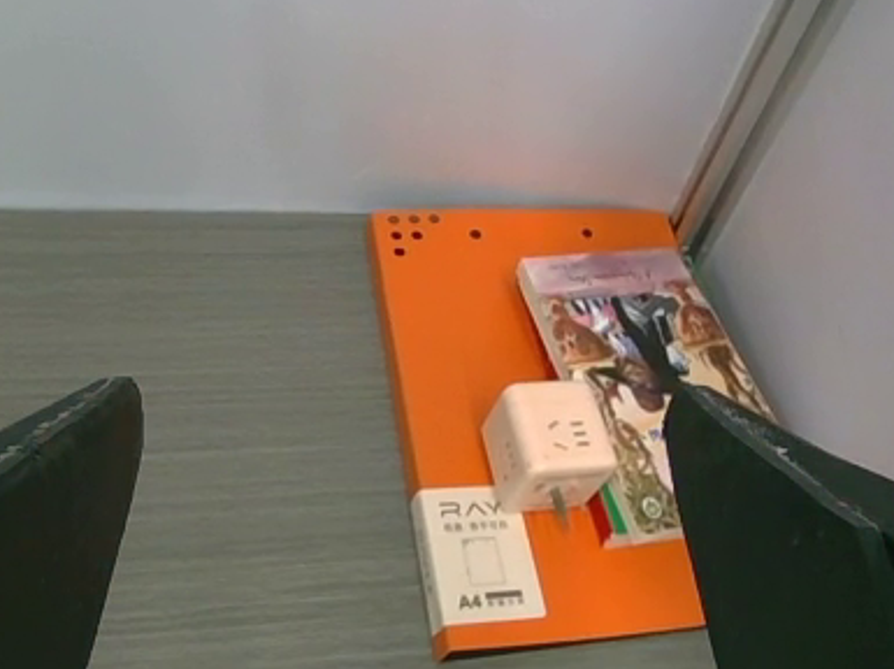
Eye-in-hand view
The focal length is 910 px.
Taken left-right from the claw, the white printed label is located four centimetres right.
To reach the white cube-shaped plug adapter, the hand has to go right.
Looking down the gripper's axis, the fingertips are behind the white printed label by thirteen centimetres.
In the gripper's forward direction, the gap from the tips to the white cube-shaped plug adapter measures seventeen centimetres.
